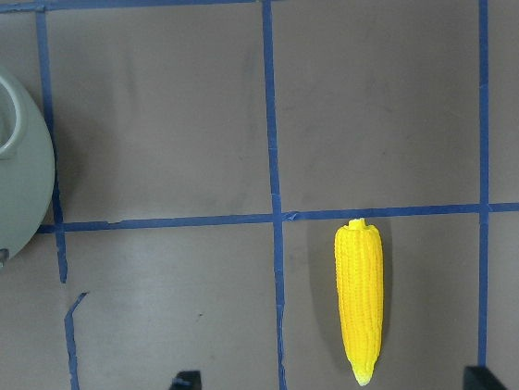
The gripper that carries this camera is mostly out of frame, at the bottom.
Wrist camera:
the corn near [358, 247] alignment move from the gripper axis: right: 48mm / up: 3mm
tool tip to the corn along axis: 290mm
